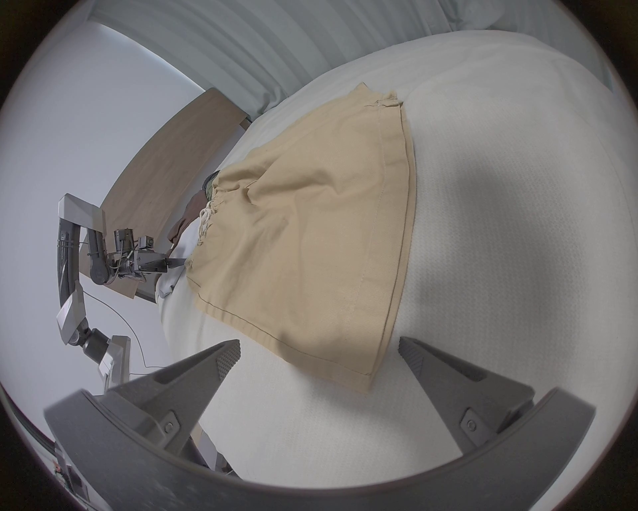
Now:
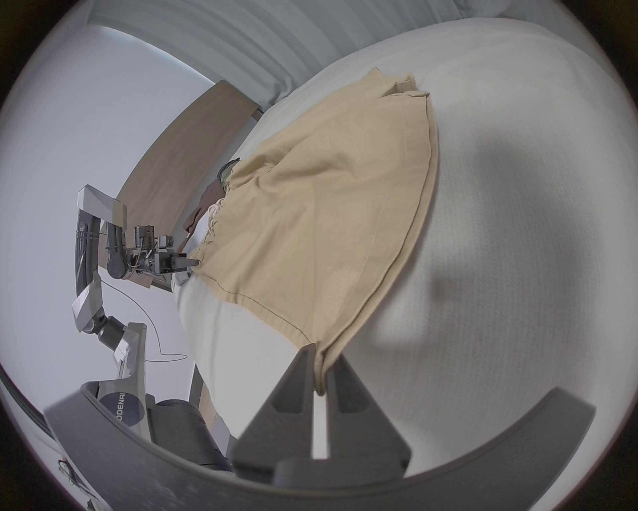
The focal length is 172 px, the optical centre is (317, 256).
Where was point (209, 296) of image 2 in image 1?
[193, 312]
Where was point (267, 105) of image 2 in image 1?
[256, 114]
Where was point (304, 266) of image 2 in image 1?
[284, 289]
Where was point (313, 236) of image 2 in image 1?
[292, 259]
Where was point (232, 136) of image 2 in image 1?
[220, 145]
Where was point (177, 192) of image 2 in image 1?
[163, 201]
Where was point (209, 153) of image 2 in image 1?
[196, 161]
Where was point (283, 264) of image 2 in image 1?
[263, 286]
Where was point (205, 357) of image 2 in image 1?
hidden
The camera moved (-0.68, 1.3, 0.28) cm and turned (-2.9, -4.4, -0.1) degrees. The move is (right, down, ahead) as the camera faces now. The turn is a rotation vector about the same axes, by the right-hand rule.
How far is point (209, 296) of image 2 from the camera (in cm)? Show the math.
Match in image 1: (193, 312)
Lens distortion: too large to triangulate
Depth: about 27.1 cm
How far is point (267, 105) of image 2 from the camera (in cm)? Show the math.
Match in image 1: (256, 114)
Lens distortion: too large to triangulate
Depth: about 101.8 cm
